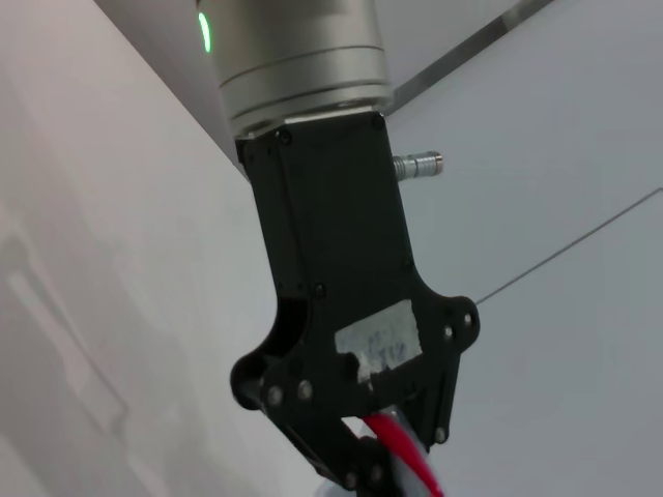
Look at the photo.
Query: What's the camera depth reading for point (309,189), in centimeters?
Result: It's 20.0 cm away.
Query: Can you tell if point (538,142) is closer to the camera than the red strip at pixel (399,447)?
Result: no
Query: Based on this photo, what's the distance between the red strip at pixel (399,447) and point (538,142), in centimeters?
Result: Around 60.4 cm.
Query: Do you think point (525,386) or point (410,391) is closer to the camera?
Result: Going with point (410,391).
